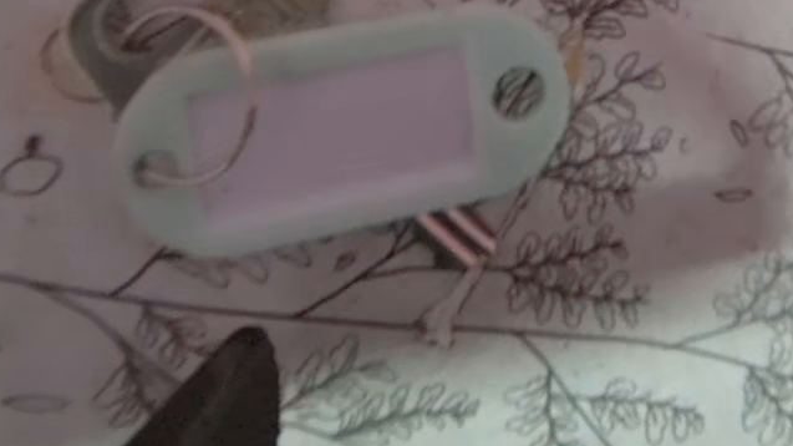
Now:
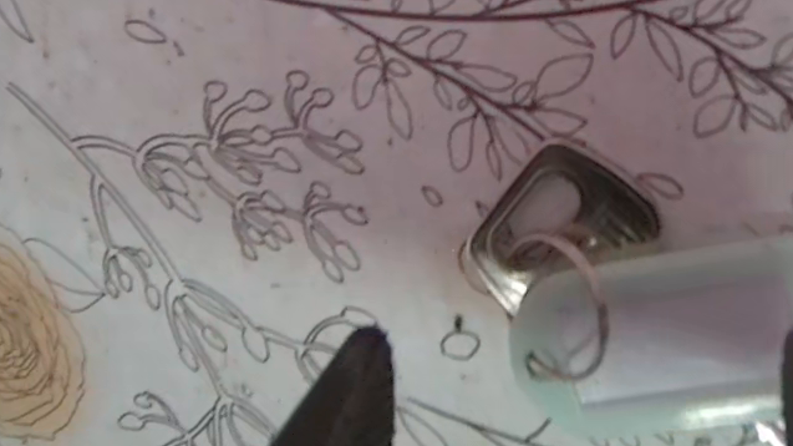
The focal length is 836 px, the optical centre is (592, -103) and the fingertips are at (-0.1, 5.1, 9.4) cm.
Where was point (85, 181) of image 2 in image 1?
out of view
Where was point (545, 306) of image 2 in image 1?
[171, 96]
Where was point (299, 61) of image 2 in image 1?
out of view
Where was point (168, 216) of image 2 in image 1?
out of view
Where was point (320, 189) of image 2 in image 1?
out of view
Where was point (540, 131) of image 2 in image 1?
out of view
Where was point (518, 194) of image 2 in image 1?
out of view
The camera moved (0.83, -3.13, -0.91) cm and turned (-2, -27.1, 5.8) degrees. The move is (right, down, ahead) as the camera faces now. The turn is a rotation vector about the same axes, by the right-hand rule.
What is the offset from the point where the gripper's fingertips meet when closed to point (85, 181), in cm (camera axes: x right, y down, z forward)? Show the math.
Same point in image 1: out of view, so can't triangulate
Estimated depth ≈ 13.1 cm
Right of the camera ≈ -7.9 cm
Down from the camera ≈ 4.1 cm
From the fingertips = (right, down, depth) - fingertips = (-7.9, 4.1, 13.1) - (-0.1, 5.1, 9.4) = (-7.8, -1.0, 3.7) cm
Between the fingers? no
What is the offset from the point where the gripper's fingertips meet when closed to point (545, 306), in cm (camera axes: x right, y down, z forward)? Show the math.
Same point in image 1: (171, 96)
Lens distortion: small
With the camera's turn undone = (171, 96) rotated by (2, 27.1, -5.8) degrees = (616, 64)
Disparity in y = 64 - 306 = -242 px
Pixels from centre = 64 - (-103) = 167 px
Depth = (focal length × move down - pixels from centre × move ahead) / disparity = (836 × (-3.13) - 167 × (-0.91)) / (-242) = (-2616.68 - (-151.97)) / (-242) = -2464.71 / (-242) = 10.2 cm
Right of the camera ≈ -0.6 cm
Down from the camera ≈ 4.6 cm
From the fingertips = (right, down, depth) - fingertips = (-0.6, 4.6, 10.2) - (-0.1, 5.1, 9.4) = (-0.5, -0.5, 0.8) cm
Between the fingers? maybe
